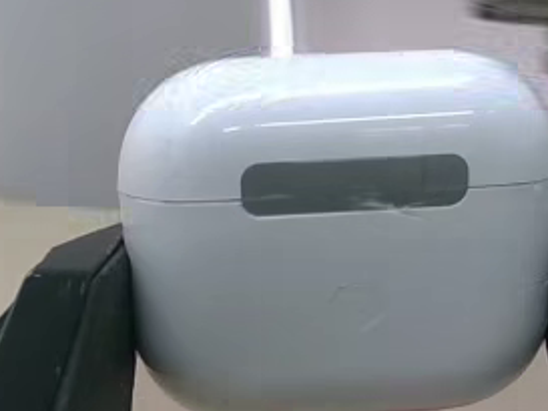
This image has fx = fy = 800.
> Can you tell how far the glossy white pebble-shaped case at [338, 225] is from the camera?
Approximately 0.087 meters.
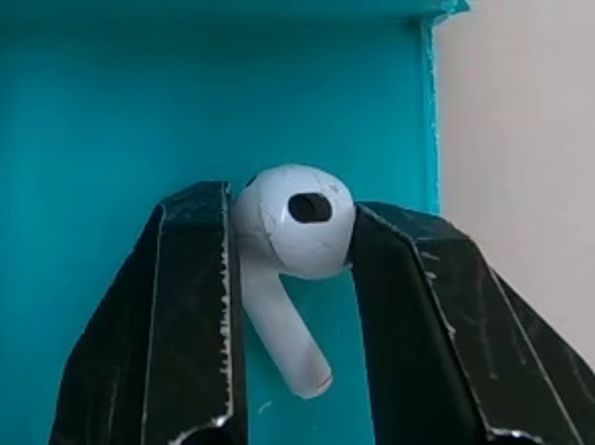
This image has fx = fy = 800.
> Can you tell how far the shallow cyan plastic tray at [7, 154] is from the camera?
Approximately 0.100 meters.
